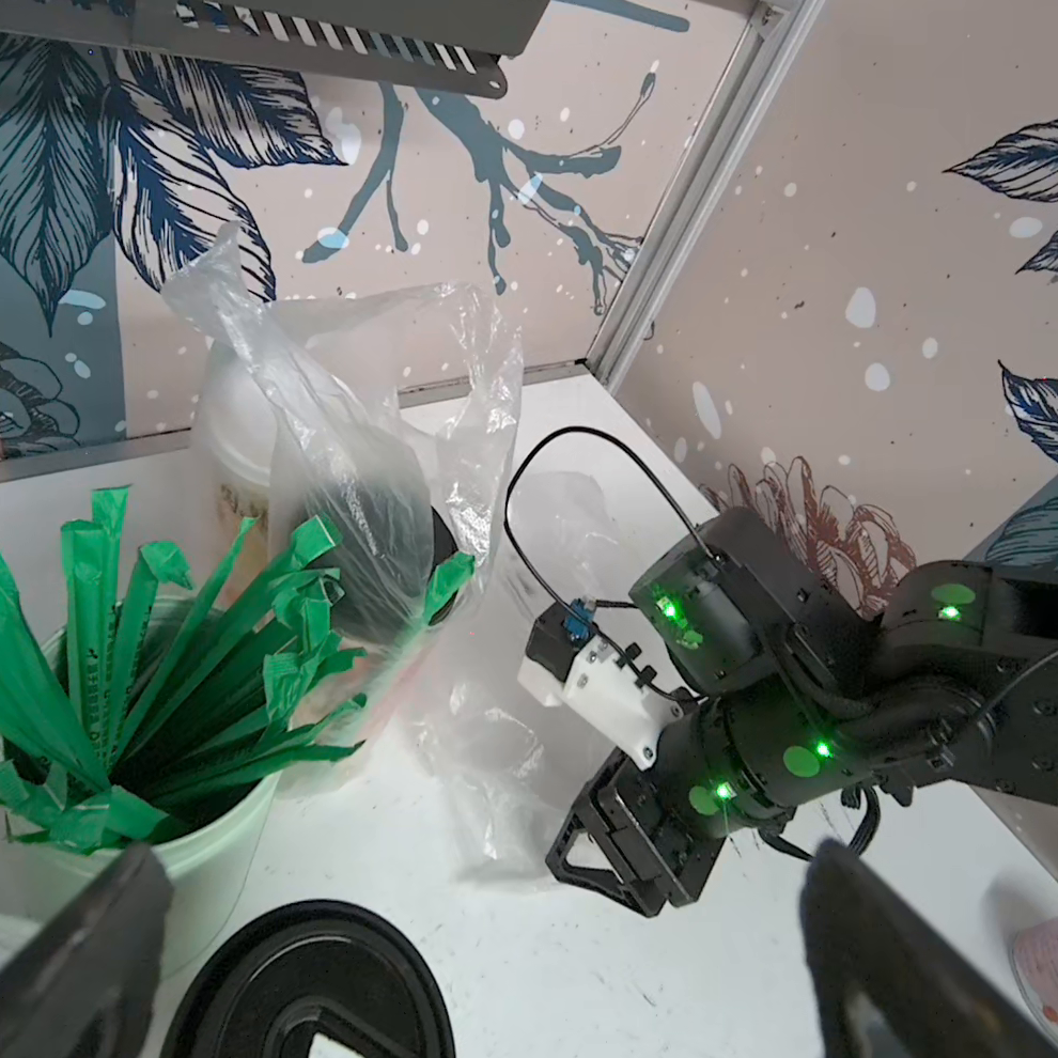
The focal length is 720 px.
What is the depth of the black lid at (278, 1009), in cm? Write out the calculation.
True size ≈ 8.1 cm
Opposite edges: (177, 1009), (446, 1009)
Apparent size = 446 − 177 = 269 px
Depth = focal length × true size / apparent size = 720 × 8.1 / 269 = 21.7 cm
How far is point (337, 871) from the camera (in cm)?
41.3
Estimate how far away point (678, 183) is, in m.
0.79
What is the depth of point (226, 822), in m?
0.27
